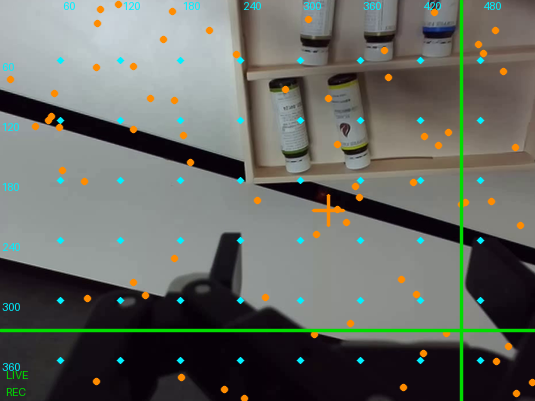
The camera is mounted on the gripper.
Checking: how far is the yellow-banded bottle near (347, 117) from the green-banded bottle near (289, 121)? Taking depth into account, the yellow-banded bottle near (347, 117) and the green-banded bottle near (289, 121) are 4.7 centimeters apart.
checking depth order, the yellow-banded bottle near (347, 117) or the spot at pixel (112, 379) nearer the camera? Of the yellow-banded bottle near (347, 117) and the spot at pixel (112, 379), the one in front from the camera's view is the spot at pixel (112, 379).
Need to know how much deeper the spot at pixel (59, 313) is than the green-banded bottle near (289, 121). The difference in camera distance, the spot at pixel (59, 313) minus the green-banded bottle near (289, 121), is 8.3 centimeters.
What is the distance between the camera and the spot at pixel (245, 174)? Relative to the camera, the spot at pixel (245, 174) sits at a depth of 36.1 centimeters.
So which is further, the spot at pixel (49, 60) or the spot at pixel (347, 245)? When the spot at pixel (49, 60) and the spot at pixel (347, 245) are compared by camera distance, the farther is the spot at pixel (347, 245).
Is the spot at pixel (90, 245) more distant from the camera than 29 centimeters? yes
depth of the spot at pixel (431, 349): The distance from the camera to the spot at pixel (431, 349) comes out to 9.5 centimeters.
